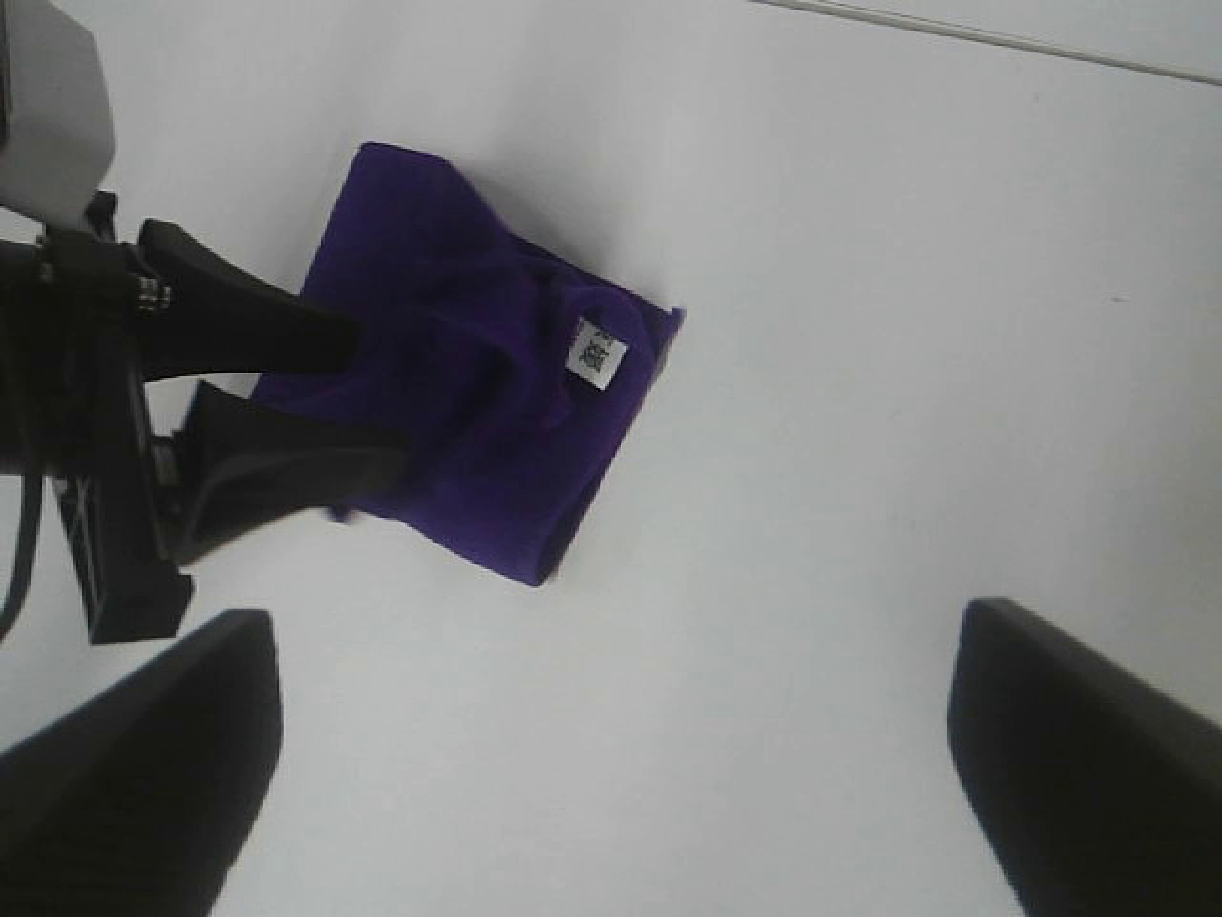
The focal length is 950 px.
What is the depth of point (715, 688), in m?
0.367
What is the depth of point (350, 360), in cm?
39.3
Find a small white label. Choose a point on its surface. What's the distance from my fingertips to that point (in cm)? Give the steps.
Where the fingertips would meet: at (612, 674), depth ≈ 12.0 cm
Small white label: at (596, 354), depth ≈ 37.9 cm
Ahead = object depth − fingertip depth = 37.9 − 12.0 = 25.9 cm
Right of the fingertips ≈ -0.6 cm
Down from the fingertips ≈ -6.0 cm
Distance = √(ahead² + right² + down²) = √(25.9² + (-0.6)² + (-6.0)²) = 26.6 cm
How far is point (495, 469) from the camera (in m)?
0.377
